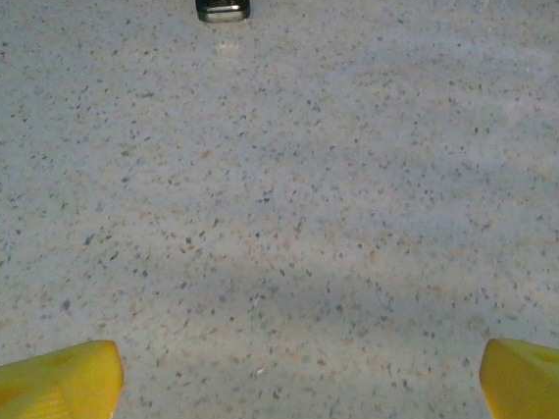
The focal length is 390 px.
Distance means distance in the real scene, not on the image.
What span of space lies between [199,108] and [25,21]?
0.489 ft

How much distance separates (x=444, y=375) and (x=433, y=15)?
246 mm

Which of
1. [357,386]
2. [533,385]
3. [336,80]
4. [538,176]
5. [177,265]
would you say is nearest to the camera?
[533,385]

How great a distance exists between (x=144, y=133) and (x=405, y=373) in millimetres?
181

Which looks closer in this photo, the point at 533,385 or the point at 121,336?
the point at 533,385

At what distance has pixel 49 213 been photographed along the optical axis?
193 mm

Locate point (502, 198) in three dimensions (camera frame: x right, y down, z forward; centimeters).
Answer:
(11.8, -0.6, 19.7)

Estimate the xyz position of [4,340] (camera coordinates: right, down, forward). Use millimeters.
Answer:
(-115, 55, 163)

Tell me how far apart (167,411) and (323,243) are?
9.7 cm

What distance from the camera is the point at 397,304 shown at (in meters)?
0.169

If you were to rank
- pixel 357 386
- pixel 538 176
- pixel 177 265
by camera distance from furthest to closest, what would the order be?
pixel 538 176
pixel 177 265
pixel 357 386

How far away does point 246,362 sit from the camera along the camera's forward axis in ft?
0.518

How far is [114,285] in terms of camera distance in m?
0.175

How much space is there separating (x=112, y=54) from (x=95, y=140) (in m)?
0.072

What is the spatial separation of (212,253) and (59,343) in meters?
0.073

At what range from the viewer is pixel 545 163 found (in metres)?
0.209

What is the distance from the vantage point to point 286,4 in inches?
11.02

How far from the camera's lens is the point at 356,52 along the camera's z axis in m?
0.255

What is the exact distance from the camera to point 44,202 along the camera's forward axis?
0.645ft

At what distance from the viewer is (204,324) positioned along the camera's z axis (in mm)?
166

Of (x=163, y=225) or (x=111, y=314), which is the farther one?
(x=163, y=225)

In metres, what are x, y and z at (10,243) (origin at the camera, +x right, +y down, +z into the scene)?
(-0.128, 0.016, 0.185)

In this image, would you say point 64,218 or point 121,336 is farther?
point 64,218
